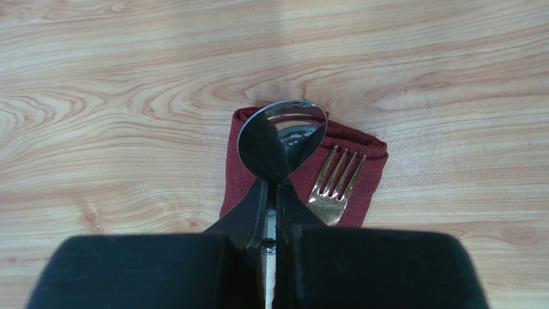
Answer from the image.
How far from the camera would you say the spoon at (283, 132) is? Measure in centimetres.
About 14.6 cm.
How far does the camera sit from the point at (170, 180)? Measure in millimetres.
About 212 mm.
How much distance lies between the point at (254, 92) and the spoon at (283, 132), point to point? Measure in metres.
About 0.053 m.
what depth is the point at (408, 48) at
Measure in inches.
About 6.5 in.
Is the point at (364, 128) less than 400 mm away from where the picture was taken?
Yes.
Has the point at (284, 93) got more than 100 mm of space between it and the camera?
Yes.
